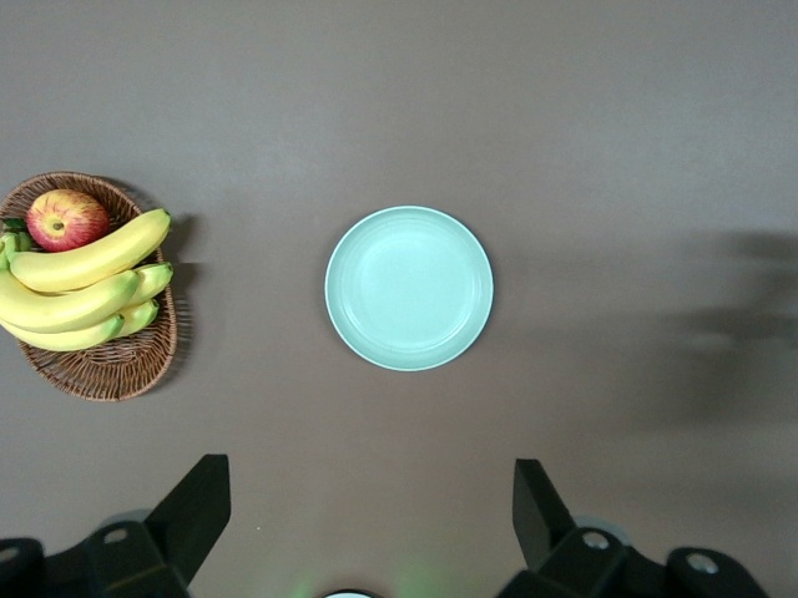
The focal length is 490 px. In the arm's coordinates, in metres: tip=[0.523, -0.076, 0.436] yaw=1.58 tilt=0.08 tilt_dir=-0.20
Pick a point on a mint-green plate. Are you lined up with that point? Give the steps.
Mint-green plate: at (408, 285)
Spot straight below the gripper: (401, 294)
Offset right in the image ≈ 0.009 m
Offset up in the image ≈ 0.011 m
Image right, in the arm's axes = (cos(yaw), sin(yaw)) = (cos(1.58), sin(1.58)) = (-0.009, 1.000)
Image up, in the arm's axes = (-sin(yaw), cos(yaw)) = (-1.000, -0.009)
Move = offset right × image right + offset up × image up = 0.009 × (-0.009, 1.000) + 0.011 × (-1.000, -0.009) = (-0.011, 0.009) m
Goal = tip + move = (0.523, -0.076) + (-0.011, 0.009) = (0.512, -0.067) m
Length of the move = √((-0.011)² + 0.009²) = 0.014 m
Lined up (within 0.02 m)? 0.014 < 0.02, so yes
